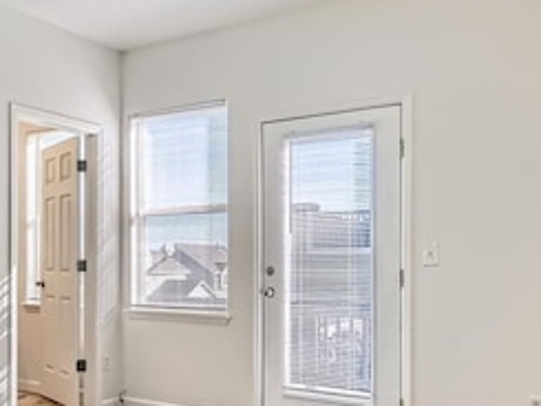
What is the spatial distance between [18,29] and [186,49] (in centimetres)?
115

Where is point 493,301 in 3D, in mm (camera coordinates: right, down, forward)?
(1159, 532, 3653)

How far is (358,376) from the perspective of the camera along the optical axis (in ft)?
13.1

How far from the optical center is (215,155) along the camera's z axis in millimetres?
4631

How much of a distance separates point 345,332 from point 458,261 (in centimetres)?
78

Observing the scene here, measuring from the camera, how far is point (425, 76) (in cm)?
394

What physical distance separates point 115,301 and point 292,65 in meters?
2.09

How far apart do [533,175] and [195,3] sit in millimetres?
2155

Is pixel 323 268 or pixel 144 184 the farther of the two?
pixel 144 184

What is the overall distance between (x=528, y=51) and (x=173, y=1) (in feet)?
6.54

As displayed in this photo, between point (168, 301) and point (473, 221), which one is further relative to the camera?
point (168, 301)

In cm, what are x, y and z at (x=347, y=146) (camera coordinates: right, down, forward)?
(44, -32, 414)

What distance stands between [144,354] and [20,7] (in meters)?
2.47

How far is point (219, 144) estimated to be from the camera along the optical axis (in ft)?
15.2

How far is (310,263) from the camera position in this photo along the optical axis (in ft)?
13.8

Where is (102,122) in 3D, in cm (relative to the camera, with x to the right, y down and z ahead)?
(-123, -58, 479)

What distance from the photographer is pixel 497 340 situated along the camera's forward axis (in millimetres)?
3627

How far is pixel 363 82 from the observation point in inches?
162

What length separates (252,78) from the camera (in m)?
4.48

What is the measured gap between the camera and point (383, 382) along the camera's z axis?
3897 millimetres

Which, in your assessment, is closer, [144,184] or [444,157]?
[444,157]
